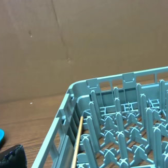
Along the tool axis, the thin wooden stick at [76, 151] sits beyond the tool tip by 174 mm.
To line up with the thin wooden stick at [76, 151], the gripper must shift left.
